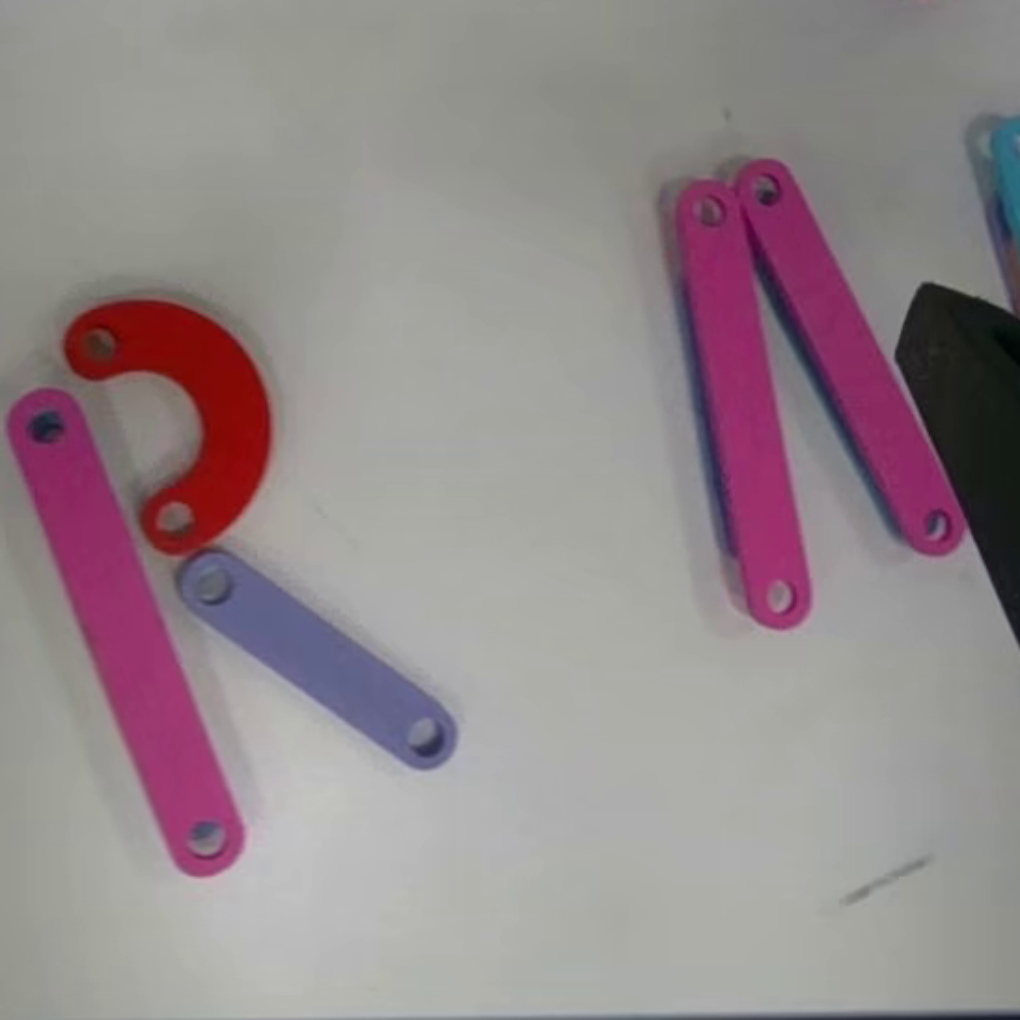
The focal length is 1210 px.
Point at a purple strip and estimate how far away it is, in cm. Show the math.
Position in the image: (319, 655)
Edges: (185, 563), (452, 754)
Span in pixels = sqrt((452 - 185)^2 + (754 - 563)^2) = 328 px
True span: about 8.9 cm
Distance = focal length * true span / span in pixels = 1210 * 8.9 / 328 = 32.8 cm
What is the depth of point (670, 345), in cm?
35.4
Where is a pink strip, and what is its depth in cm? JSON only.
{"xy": [124, 633], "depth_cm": 30.6}
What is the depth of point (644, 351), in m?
0.352
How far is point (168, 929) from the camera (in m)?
0.310
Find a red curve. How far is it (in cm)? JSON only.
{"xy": [235, 420], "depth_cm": 32.0}
